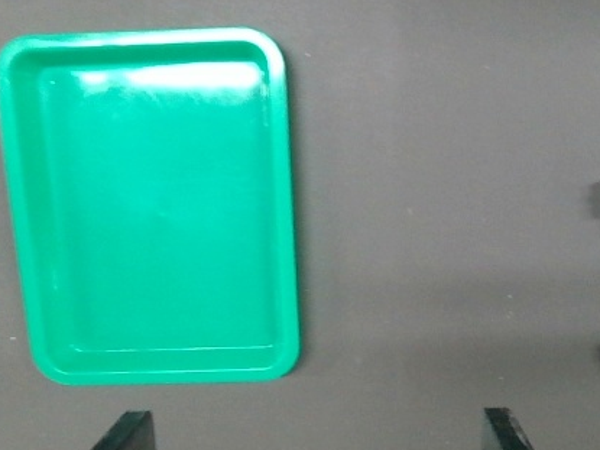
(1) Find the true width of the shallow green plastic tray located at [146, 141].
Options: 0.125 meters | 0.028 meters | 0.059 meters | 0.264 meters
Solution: 0.264 meters
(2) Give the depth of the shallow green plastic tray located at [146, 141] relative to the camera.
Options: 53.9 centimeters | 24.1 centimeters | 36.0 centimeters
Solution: 53.9 centimeters
